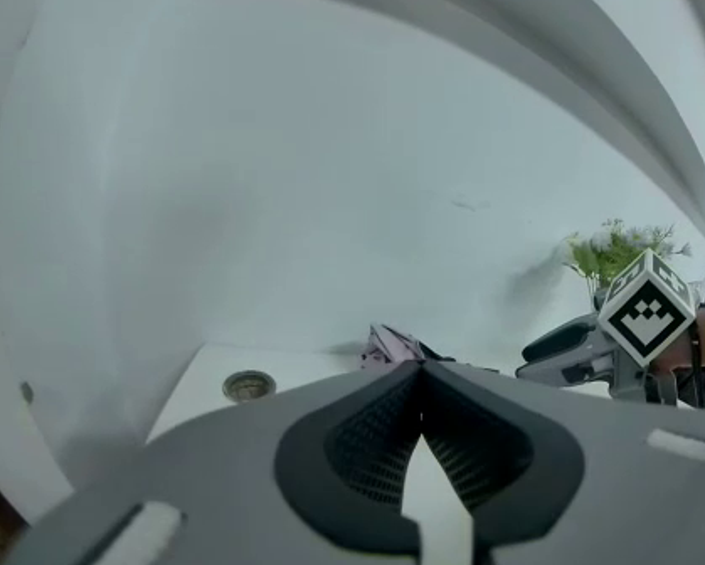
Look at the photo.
**Question:** Distance from the spot at pixel (190, 125) to the umbrella near (392, 350)? Give it in inches. Digits only.
**Answer:** 16.2

**Question:** Can you tell how far the spot at pixel (404, 111) is from the camera? Give it in inches. Digits only.
**Answer:** 12.7

**Question:** distance from camera to the umbrella near (392, 350)? Give it in inches. Digits only.
**Answer:** 13.1

**Question:** What's the camera's distance to the spot at pixel (439, 41)? Give it in inches. Digits only.
**Answer:** 11.2

**Question:** Which of these two is further from the camera: the spot at pixel (478, 399), the spot at pixel (524, 27)?
**Answer:** spot at pixel (524, 27)

**Question:** Report the depth difference of the spot at pixel (190, 125) with respect to the spot at pixel (633, 364). Give it in inches. Digits only.
**Answer:** 6.1

**Question:** What's the spatial distance between the spot at pixel (524, 27) and the spot at pixel (439, 41)? Give it in inches. Digits only.
**Answer:** 9.0

